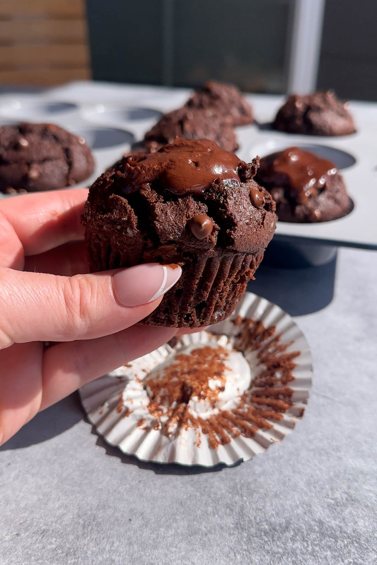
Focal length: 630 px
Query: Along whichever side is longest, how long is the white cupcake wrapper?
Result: 10.1 centimeters
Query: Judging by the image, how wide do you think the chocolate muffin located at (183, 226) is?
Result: 6.9 centimeters
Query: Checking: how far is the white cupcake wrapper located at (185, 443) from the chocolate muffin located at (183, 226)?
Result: 9.3 centimeters
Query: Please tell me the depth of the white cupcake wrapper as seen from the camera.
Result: 26.2 centimeters
